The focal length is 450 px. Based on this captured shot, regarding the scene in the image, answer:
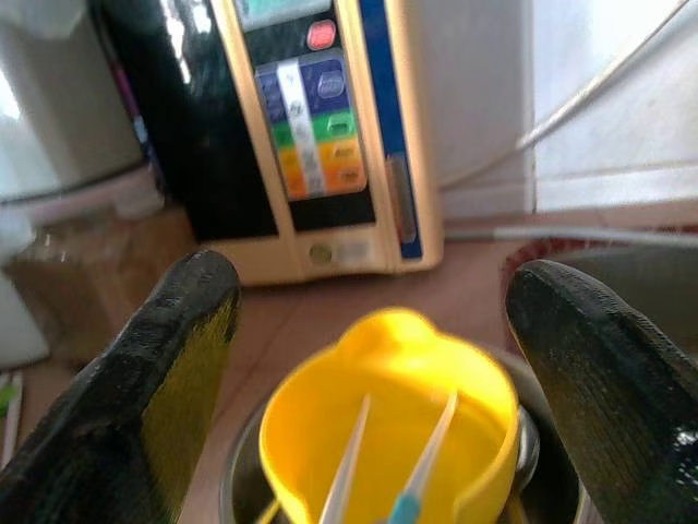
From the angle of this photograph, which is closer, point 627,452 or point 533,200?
point 627,452

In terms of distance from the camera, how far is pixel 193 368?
0.073 m

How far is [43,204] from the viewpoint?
29.9cm

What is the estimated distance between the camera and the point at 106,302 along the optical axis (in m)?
0.312

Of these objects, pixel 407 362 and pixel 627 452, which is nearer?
pixel 627 452

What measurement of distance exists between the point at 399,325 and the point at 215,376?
16.9 cm

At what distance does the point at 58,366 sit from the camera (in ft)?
1.241

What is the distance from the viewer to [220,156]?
35.5cm

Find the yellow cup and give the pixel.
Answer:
[393,437]

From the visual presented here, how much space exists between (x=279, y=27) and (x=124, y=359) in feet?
0.978

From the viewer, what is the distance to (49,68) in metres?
0.296

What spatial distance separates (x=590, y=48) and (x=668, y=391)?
449mm

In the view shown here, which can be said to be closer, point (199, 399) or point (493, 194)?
point (199, 399)

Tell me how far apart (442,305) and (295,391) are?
0.179 metres

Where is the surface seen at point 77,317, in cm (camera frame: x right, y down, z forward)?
(-20.4, 4.4, 32.3)

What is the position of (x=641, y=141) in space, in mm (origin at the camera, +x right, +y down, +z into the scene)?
(288, -116, 434)

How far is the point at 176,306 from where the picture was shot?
0.075 meters

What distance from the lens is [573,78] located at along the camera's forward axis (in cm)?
42.3
